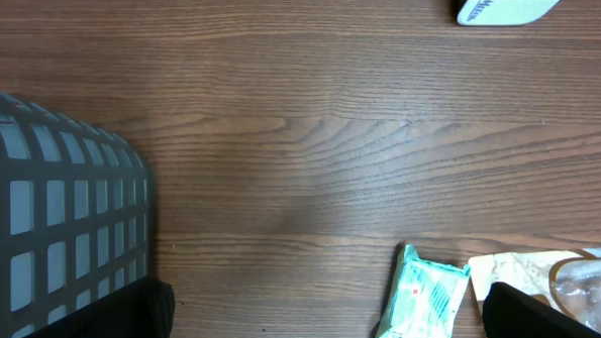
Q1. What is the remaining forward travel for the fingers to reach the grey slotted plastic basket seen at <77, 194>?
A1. 10.1 centimetres.

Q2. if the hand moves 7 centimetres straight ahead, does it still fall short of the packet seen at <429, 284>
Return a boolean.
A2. True

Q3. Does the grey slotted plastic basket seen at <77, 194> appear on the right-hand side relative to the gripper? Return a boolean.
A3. False

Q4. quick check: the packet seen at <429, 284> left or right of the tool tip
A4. Right.

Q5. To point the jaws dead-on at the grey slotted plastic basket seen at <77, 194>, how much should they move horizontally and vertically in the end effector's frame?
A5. 14.8 centimetres left and 2.1 centimetres down.

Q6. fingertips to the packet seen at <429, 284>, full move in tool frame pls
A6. 10.5 centimetres right, 16.3 centimetres down and 17.6 centimetres forward.

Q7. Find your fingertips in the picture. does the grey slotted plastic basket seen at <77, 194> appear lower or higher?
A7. Higher.

